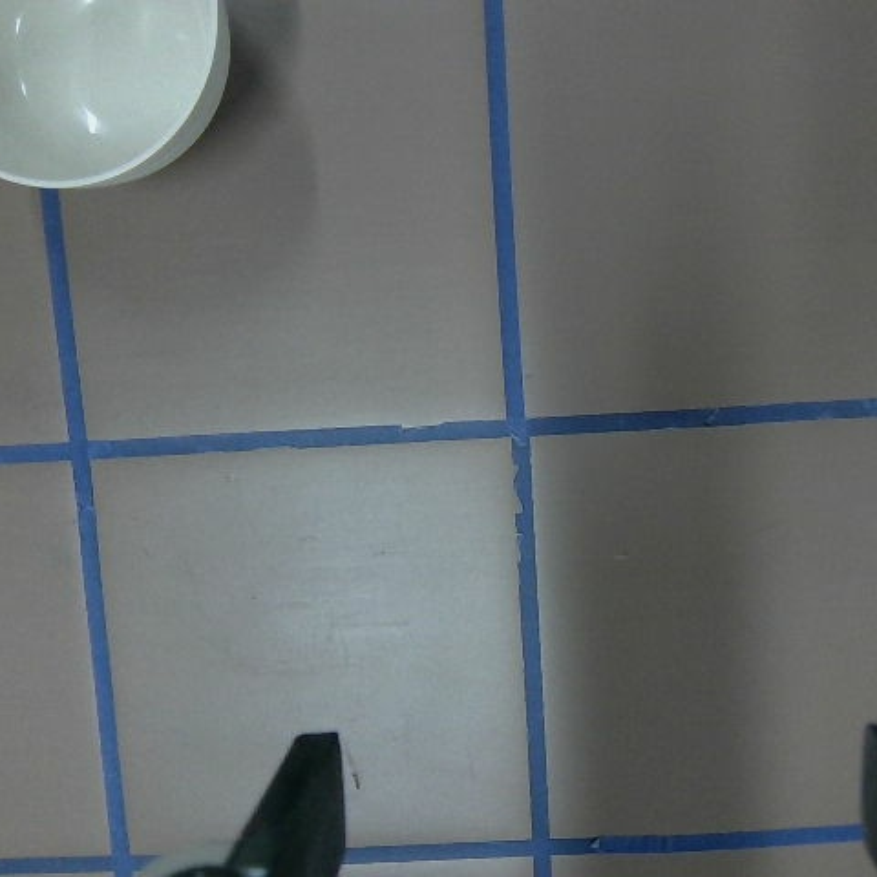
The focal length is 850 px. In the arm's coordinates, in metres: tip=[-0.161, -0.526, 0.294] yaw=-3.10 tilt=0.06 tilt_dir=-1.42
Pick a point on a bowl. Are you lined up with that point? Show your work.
Bowl: pixel (64, 92)
Where the gripper would land: (562, 516)
Offset right in the picture: about -0.257 m
Offset up in the picture: about 0.230 m
Picture right, in the arm's axes = (cos(yaw), sin(yaw)) = (cos(-3.10), sin(-3.10)) = (-0.999, -0.042)
Picture up, in the arm's axes = (-sin(yaw), cos(yaw)) = (0.042, -0.999)
Move = offset right * picture right + offset up * picture up = -0.257 * (-0.999, -0.042) + 0.230 * (0.042, -0.999) = (0.266, -0.219) m
Goal = tip + move = (-0.161, -0.526) + (0.266, -0.219) = (0.105, -0.745) m
Length of the move = sqrt(0.266^2 + (-0.219)^2) = 0.345 m
Lined up (within 0.02 m)? 0.345 >= 0.02, so no
